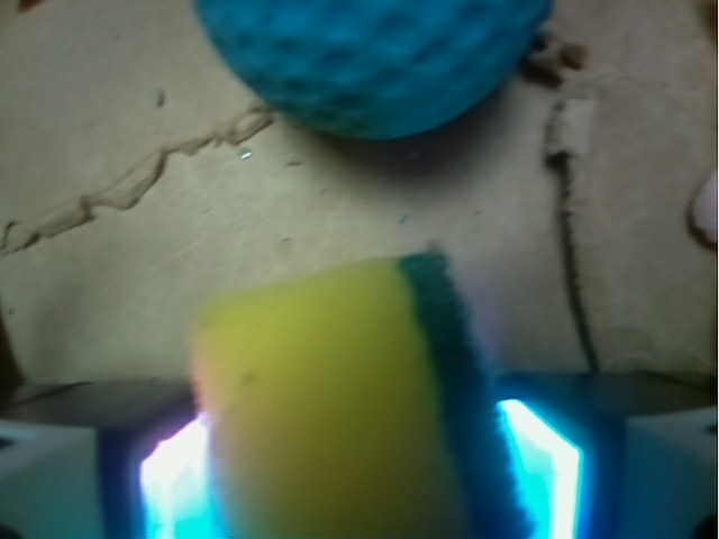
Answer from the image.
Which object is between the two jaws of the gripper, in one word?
Sponge
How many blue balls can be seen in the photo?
Just one
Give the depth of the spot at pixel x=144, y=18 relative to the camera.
Approx. 6.1 centimeters.
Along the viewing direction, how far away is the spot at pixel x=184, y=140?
Approx. 6.1 centimeters.
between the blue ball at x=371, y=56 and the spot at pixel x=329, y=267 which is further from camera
The spot at pixel x=329, y=267.
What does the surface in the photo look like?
It is a light brown, cardboard-like surface with tears and creases.
